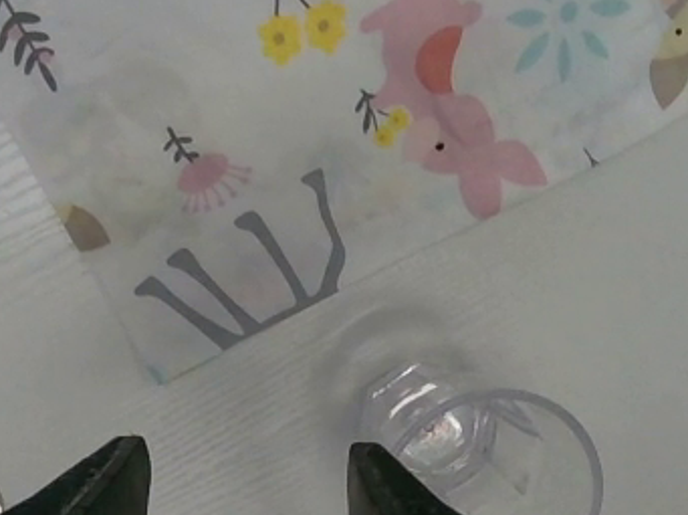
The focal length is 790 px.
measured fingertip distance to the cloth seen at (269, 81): 5.7 inches
